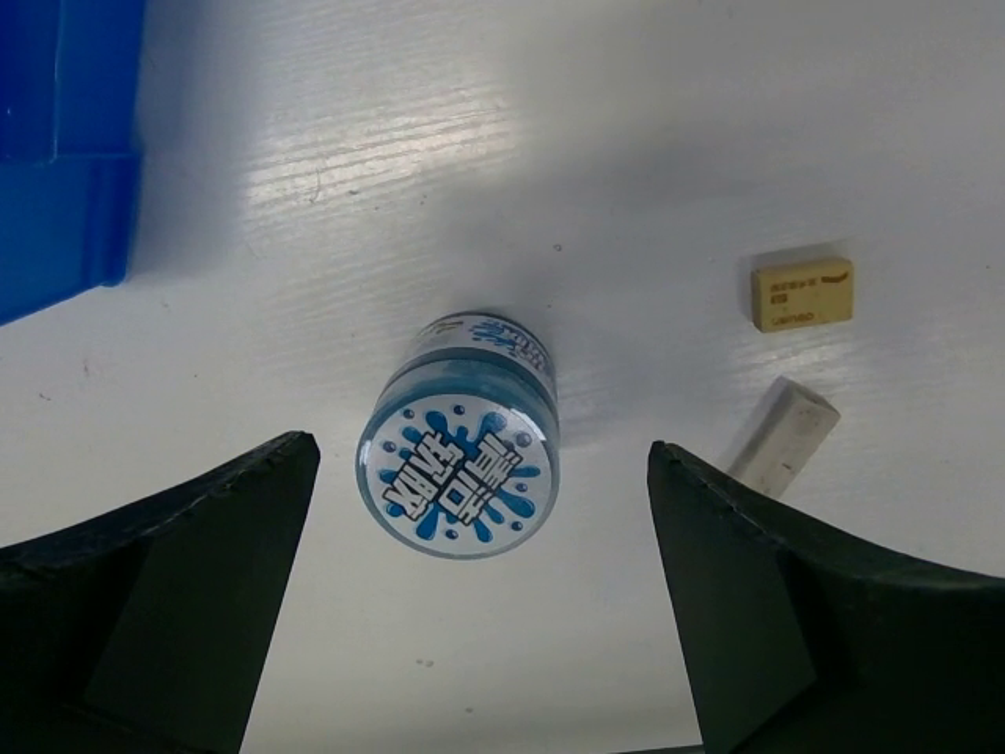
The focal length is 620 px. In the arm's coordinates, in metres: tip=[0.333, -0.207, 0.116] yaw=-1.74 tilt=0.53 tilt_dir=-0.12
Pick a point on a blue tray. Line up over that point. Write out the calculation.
Blue tray: at (68, 51)
Spot straight below the gripper: (486, 398)
Offset right in the picture ≈ -0.127 m
Offset up in the picture ≈ 0.097 m
Picture right, in the arm's axes = (cos(yaw), sin(yaw)) = (cos(-1.74), sin(-1.74)) = (-0.168, -0.986)
Picture up, in the arm's axes = (-sin(yaw), cos(yaw)) = (0.986, -0.168)
Move = offset right · picture right + offset up · picture up = -0.127 · (-0.168, -0.986) + 0.097 · (0.986, -0.168) = (0.117, 0.109) m
New position = tip + move = (0.333, -0.207) + (0.117, 0.109) = (0.450, -0.098) m
Distance to move = √(0.117² + 0.109²) = 0.160 m
Lined up before the move (within 0.02 m)? 0.160 ≥ 0.02, so no
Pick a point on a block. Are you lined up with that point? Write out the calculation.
Block: at (804, 294)
Spot straight below the gripper: (486, 398)
Offset right in the picture ≈ 0.112 m
Offset up in the picture ≈ 0.020 m
Picture right, in the arm's axes = (cos(yaw), sin(yaw)) = (cos(-1.74), sin(-1.74)) = (-0.168, -0.986)
Picture up, in the arm's axes = (-sin(yaw), cos(yaw)) = (0.986, -0.168)
Move = offset right · picture right + offset up · picture up = 0.112 · (-0.168, -0.986) + 0.020 · (0.986, -0.168) = (0.001, -0.114) m
New position = tip + move = (0.333, -0.207) + (0.001, -0.114) = (0.334, -0.321) m
Distance to move = √(0.001² + (-0.114)²) = 0.114 m
Lined up (within 0.02 m)? 0.114 ≥ 0.02, so no
